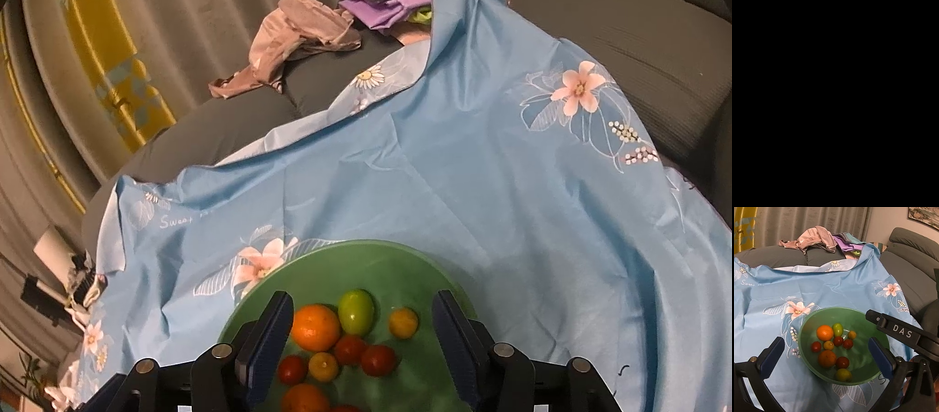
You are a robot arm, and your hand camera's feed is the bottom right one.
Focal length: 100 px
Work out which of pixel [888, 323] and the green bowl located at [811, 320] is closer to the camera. The nearer one is pixel [888, 323].
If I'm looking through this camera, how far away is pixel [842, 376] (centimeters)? Approximately 16.9 centimeters.
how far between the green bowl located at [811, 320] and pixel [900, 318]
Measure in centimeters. ~40.5 centimeters
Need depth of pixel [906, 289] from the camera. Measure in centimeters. Roughly 54.9 centimeters.
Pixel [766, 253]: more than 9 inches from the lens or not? yep
